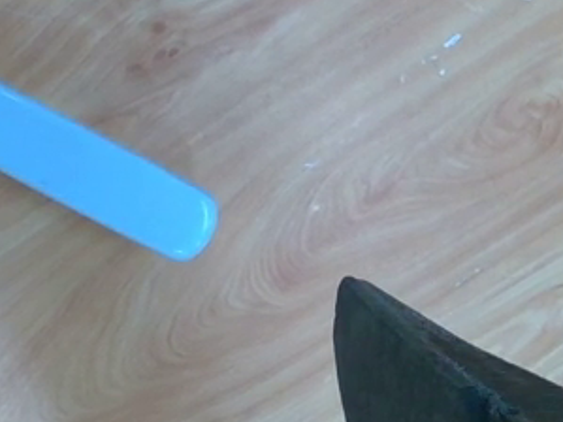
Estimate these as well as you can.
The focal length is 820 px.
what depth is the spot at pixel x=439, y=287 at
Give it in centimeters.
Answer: 37.3 centimeters
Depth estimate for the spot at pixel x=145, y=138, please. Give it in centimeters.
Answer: 32.6 centimeters
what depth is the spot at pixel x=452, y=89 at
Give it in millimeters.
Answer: 363 millimeters
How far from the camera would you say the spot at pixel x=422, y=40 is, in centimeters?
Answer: 35.6 centimeters
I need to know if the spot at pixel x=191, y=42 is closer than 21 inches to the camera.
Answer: yep
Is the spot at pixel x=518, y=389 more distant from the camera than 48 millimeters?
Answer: yep
